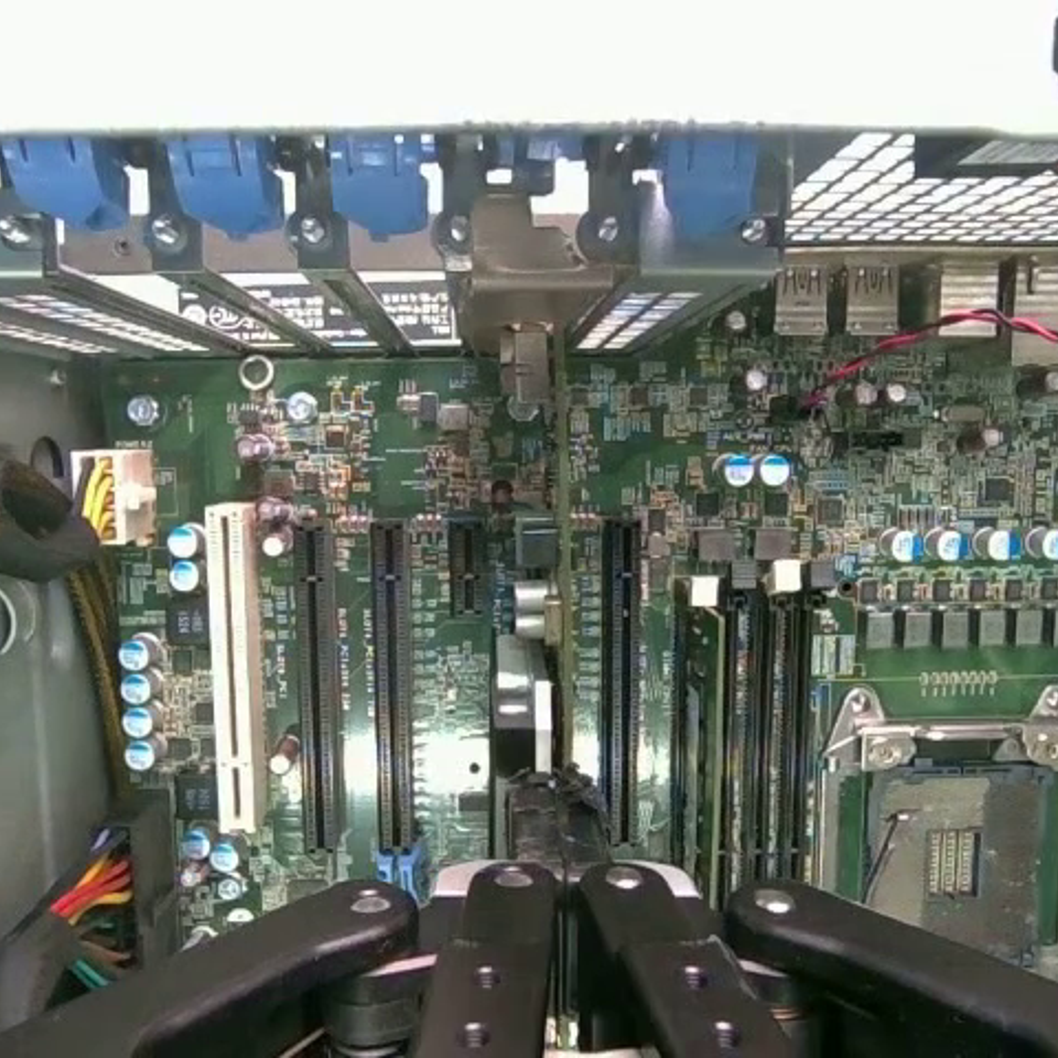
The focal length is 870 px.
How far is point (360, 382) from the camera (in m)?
0.23
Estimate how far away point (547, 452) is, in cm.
23.1
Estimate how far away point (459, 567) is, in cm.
23.1
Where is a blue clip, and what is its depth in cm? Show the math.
Pixel: (225, 177)
Opposite edges: (176, 192), (281, 179)
Size in pixels = sqrt((281 - 176)**2 + (192 - 179)**2) = 106 px
Actual size ~ 1.3 cm
Distance from the camera = focal length * actual size / size in pixels = 870 * 1.3 / 106 = 10.7 cm
